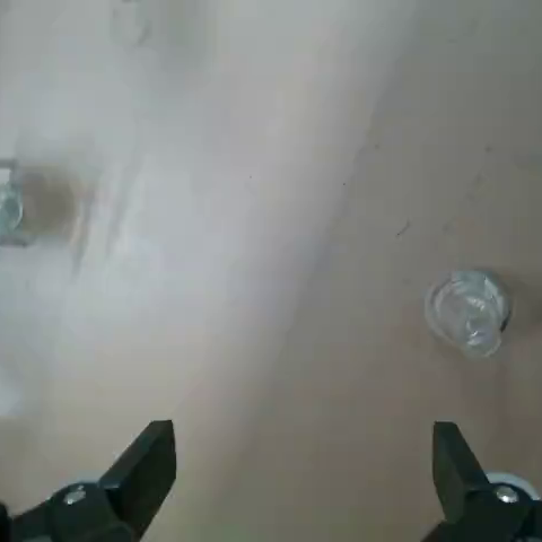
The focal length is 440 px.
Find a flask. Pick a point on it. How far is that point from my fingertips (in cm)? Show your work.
Where the fingertips would meet: at (307, 426), depth ≈ 15.6 cm
Flask: at (469, 311), depth ≈ 49.6 cm
Ahead = object depth - fingertip depth = 49.6 - 15.6 = 34.0 cm
Right of the fingertips ≈ 16.5 cm
Down from the fingertips ≈ -1.1 cm
Distance = √(ahead² + right² + down²) = √(34.0² + 16.5² + (-1.1)²) = 37.8 cm
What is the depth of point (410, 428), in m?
0.525
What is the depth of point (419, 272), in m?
0.506
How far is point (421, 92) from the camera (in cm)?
48.6
